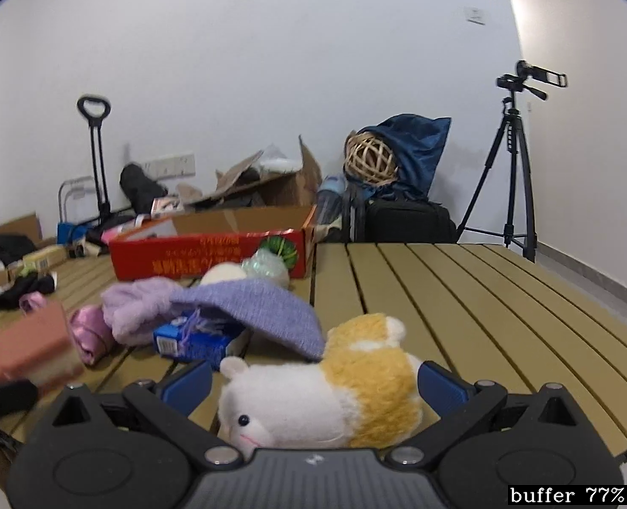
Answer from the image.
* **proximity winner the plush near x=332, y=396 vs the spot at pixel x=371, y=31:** plush near x=332, y=396
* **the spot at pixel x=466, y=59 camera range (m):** 1.013
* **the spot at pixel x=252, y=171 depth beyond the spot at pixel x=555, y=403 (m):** 0.820
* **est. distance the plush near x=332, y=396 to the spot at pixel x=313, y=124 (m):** 1.122
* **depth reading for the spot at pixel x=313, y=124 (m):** 1.116
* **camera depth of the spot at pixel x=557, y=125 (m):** 1.749
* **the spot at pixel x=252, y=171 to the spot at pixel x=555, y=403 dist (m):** 0.902
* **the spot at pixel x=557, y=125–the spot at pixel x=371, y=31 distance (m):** 1.811
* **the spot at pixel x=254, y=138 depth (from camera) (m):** 1.131
